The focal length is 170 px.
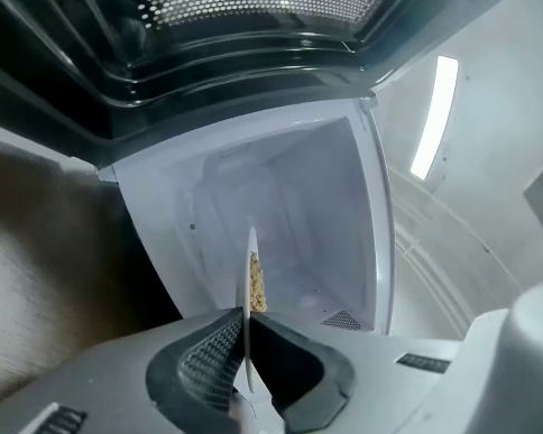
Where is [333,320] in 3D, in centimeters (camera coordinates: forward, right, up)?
(24.7, 10.5, -16.7)

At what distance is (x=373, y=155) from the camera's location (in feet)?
0.520

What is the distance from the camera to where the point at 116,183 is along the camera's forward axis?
9.3 cm

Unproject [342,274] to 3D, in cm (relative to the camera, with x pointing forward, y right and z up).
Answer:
(25.9, 11.6, -9.1)

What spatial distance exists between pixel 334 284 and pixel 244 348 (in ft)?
0.793

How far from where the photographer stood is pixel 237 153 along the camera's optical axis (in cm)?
30.3

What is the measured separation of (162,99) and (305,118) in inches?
4.33

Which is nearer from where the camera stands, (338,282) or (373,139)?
(373,139)

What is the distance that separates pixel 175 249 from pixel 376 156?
0.679ft

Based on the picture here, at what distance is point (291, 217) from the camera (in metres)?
0.398

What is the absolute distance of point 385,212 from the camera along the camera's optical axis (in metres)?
0.173

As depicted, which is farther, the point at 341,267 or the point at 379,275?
the point at 341,267

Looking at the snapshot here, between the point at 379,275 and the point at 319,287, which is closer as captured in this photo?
the point at 379,275

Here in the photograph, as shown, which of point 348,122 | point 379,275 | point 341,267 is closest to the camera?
point 348,122

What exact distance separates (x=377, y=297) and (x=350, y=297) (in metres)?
0.061

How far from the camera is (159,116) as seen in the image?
70mm

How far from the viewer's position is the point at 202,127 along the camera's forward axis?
0.101 meters

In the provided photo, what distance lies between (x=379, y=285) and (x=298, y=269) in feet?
0.738

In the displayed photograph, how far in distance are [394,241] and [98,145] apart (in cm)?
27.4

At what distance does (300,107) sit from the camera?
0.127 meters

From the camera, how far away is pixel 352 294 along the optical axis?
23.9 cm

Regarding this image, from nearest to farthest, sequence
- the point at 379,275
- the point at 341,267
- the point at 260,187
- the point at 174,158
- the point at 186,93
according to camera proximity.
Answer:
1. the point at 186,93
2. the point at 174,158
3. the point at 379,275
4. the point at 341,267
5. the point at 260,187

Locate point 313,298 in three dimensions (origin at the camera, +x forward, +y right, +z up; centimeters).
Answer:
(30.7, 8.4, -15.7)
